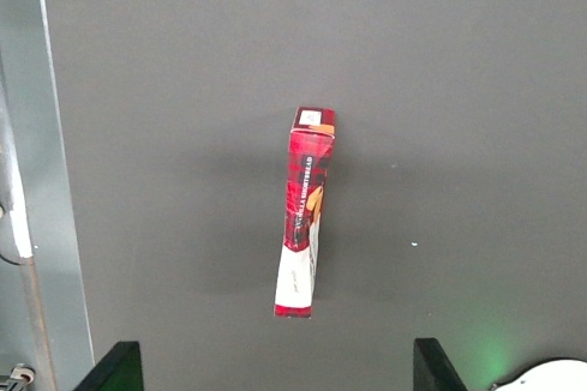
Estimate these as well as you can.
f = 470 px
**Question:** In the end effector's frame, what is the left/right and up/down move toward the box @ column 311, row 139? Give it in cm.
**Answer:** 1.7cm to the right, 5.7cm up

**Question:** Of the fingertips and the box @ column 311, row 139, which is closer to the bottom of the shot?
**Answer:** the fingertips

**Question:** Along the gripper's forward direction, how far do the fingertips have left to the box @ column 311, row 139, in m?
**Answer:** 0.284m

